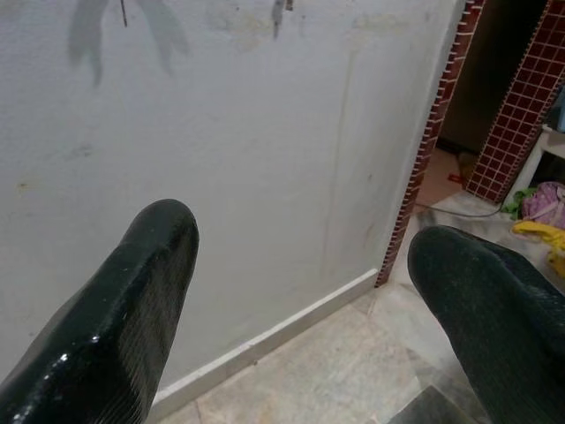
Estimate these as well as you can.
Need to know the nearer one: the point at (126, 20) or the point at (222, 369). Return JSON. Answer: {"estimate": "point at (126, 20)"}
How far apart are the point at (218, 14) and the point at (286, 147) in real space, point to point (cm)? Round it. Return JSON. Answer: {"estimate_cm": 26}
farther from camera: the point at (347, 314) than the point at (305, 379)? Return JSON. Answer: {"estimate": true}
